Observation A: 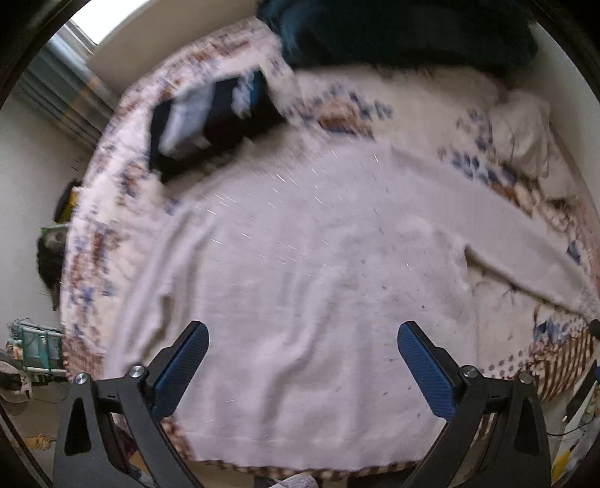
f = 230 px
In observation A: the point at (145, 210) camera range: 17.2 inches
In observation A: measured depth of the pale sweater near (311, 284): 11.5 inches
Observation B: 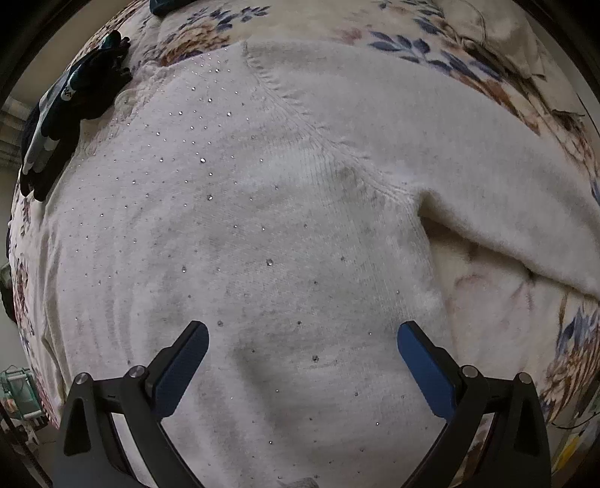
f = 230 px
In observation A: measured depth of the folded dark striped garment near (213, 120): 13.9 inches
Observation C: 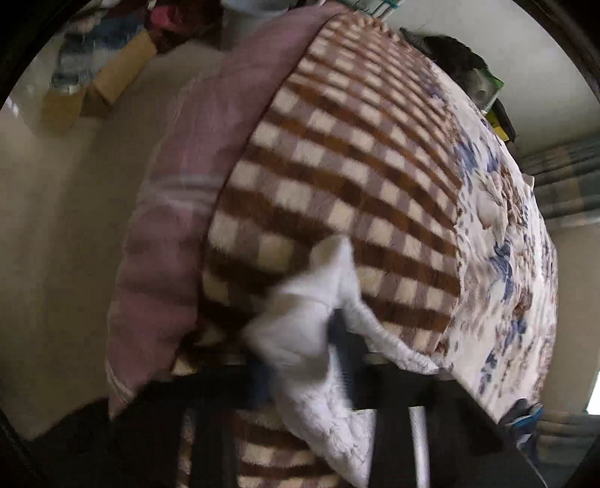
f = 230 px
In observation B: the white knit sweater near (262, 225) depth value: 10.9 inches
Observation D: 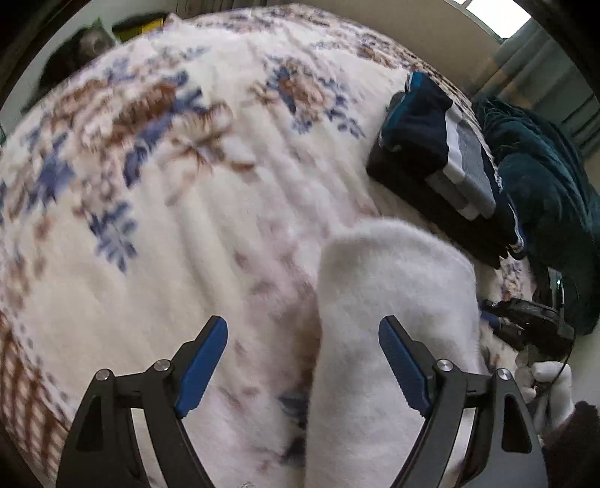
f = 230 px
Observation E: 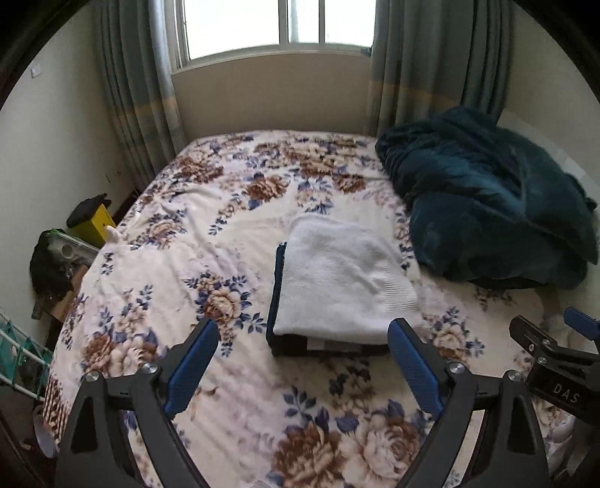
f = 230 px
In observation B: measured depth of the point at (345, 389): 9.7 inches
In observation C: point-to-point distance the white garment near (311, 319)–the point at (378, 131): 6.4 inches
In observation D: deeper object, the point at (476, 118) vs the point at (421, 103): the point at (476, 118)
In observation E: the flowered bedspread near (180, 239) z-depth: 25.1 inches
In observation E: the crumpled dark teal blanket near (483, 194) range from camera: 17.7 inches
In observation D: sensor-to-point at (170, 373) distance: 2.5 inches
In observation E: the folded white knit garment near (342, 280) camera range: 17.7 inches
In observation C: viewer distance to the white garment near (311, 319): 3.8 inches
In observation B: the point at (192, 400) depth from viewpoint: 10.9 inches
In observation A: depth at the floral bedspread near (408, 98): 13.9 inches
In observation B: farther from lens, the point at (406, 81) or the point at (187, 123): the point at (187, 123)
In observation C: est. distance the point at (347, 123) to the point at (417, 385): 6.9 inches
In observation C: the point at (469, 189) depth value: 8.6 inches
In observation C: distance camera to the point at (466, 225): 7.8 inches
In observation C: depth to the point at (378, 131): 6.6 inches
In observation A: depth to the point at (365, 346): 9.9 inches
